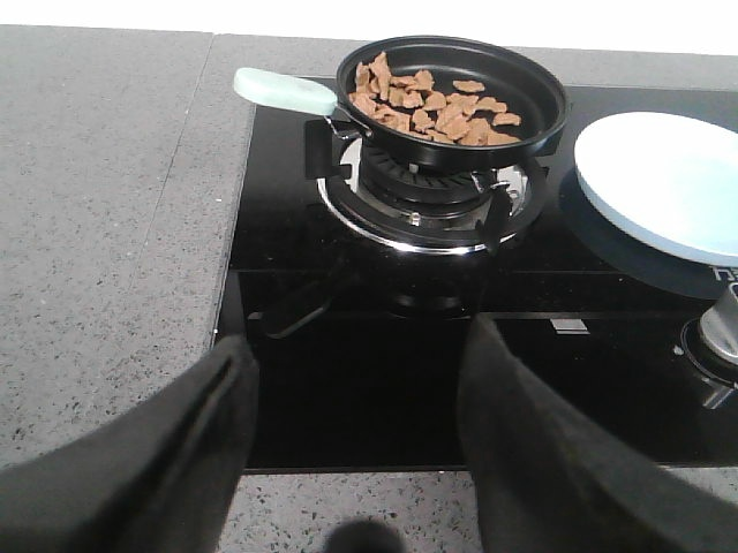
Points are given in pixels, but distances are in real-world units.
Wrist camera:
How long would a straight line from the spot at (533, 259) to the spot at (693, 111) be? Tell me briefly. Straight line: 31.6 centimeters.
How do the spot at (398, 339) and the spot at (522, 186) compare, which is closer to the camera? Answer in a sentence. The nearer one is the spot at (398, 339).
Estimate how far the spot at (398, 339) lies from the spot at (271, 52) in the physical scene. Answer in a sentence. It comes to 40.7 centimeters.
how far away is the spot at (533, 259) from the camera in this shot
Tell me briefly. Roughly 40.4 centimeters from the viewpoint.
Given the spot at (271, 52) and the spot at (135, 219), return the one farther from the camera. Answer in a sentence. The spot at (271, 52) is deeper.
Guess how far the spot at (353, 524) is from the lens. Tell me briefly. Roughly 27.0 centimeters.
